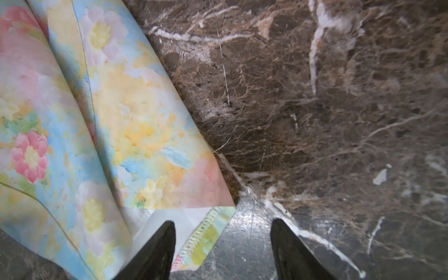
**How far in front of the tool tip does the cloth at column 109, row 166 sit along the tool axis, ignoring sideways offset?
(1) 5 cm
(2) 9 cm
(3) 28 cm
(4) 16 cm**
(1) 5 cm

**State whether the cloth appears left or right of the gripper.
(1) right
(2) left**
(2) left

